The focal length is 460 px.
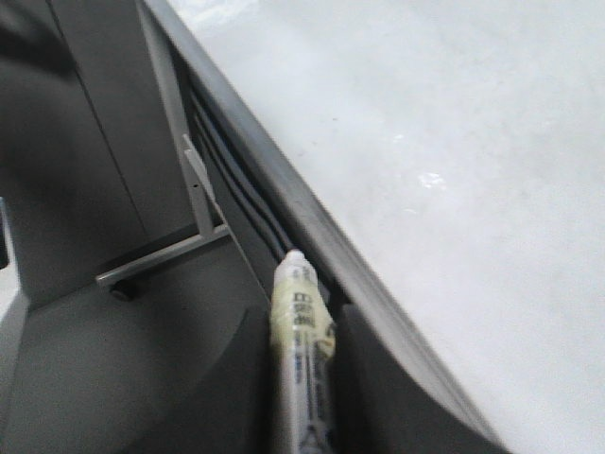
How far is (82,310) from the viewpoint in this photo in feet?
4.333

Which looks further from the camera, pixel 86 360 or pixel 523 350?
pixel 86 360

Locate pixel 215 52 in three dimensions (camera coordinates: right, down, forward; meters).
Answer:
(-0.079, -0.142, 0.403)

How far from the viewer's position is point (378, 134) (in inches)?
10.89

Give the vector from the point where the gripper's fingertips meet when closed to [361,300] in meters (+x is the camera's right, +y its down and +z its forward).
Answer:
(0.030, 0.015, 0.141)

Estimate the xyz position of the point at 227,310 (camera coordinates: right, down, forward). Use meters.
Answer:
(-0.208, 0.247, 1.220)

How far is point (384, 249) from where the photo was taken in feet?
0.855

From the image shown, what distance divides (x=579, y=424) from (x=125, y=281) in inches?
50.30

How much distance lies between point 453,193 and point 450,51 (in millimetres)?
80

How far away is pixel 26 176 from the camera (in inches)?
34.89

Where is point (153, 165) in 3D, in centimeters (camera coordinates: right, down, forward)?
(-33.0, -11.2, 100.4)

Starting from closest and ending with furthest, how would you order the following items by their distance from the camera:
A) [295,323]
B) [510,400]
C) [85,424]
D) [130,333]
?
[295,323], [510,400], [85,424], [130,333]

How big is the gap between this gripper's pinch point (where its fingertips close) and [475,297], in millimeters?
134

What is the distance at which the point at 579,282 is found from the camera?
0.648 feet

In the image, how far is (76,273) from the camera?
1.192m

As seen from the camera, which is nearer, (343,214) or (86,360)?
(343,214)

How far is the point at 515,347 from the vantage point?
0.210 meters

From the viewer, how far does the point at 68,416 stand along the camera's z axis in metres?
1.171

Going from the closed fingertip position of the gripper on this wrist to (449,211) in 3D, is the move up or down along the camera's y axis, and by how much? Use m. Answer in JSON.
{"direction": "up", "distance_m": 0.035}

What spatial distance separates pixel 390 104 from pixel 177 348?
1.102m

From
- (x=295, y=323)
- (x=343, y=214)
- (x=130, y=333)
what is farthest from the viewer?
(x=130, y=333)

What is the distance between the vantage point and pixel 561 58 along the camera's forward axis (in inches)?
8.54

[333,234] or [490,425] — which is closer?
[490,425]

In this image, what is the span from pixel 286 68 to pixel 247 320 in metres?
0.270

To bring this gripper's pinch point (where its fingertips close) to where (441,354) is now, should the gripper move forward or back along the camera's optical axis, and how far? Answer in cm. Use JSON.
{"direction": "forward", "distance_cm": 11.2}

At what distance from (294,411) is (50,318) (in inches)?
57.10

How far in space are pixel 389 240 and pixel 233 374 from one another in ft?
0.614
